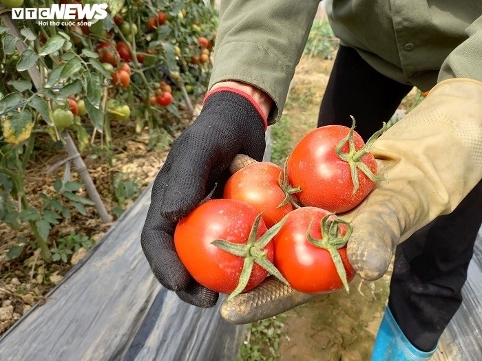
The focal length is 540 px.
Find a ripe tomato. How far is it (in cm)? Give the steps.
Location: (212, 255)
Edges: (204, 202), (235, 289)
Apparent span = sqrt((235 - 204)^2 + (289 - 202)^2) = 92 px
True span: about 6.7 cm
Distance from the camera = focal length * true span / apparent span = 540 * 6.7 / 92 = 39.3 cm
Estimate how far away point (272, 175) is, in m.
0.440
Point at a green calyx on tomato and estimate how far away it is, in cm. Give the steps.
Location: (252, 254)
Edges: (228, 300), (262, 214)
Apparent span = sqrt((262 - 228)^2 + (300 - 214)^2) = 92 px
True span: about 6.6 cm
Distance from the camera = focal length * true span / apparent span = 540 * 6.6 / 92 = 38.7 cm
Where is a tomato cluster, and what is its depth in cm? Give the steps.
Location: (284, 219)
Edges: (193, 276), (383, 130)
Apparent span = sqrt((383 - 193)^2 + (276 - 130)^2) = 240 px
True span: about 17.9 cm
Distance from the camera = focal length * true span / apparent span = 540 * 17.9 / 240 = 40.3 cm
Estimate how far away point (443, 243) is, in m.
0.533
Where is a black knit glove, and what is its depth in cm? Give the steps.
Location: (196, 181)
Edges: (159, 280), (233, 93)
Apparent span = sqrt((233 - 159)^2 + (280 - 93)^2) = 201 px
True span: about 16.6 cm
Distance from the camera = focal length * true span / apparent span = 540 * 16.6 / 201 = 44.6 cm
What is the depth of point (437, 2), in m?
0.495
